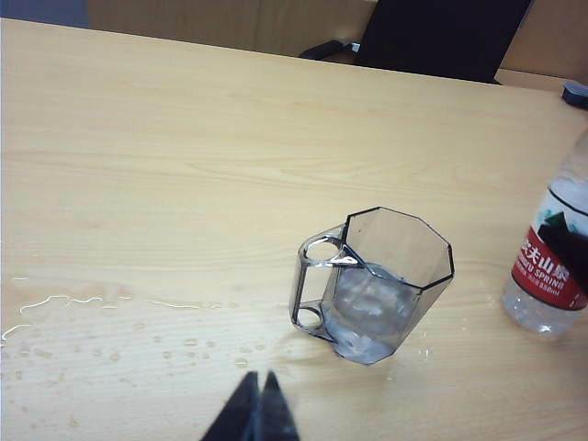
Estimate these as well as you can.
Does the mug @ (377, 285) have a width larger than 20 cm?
No
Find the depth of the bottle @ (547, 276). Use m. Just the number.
0.358
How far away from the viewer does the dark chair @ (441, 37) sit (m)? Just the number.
1.371
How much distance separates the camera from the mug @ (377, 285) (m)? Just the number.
0.262
